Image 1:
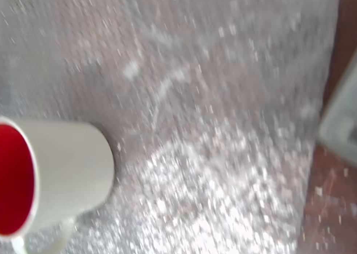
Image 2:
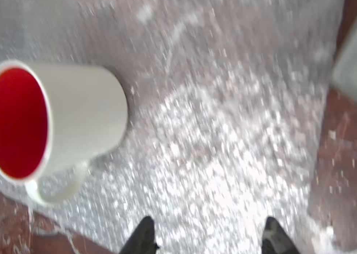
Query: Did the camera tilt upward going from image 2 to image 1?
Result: Yes
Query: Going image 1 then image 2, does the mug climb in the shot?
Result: Yes
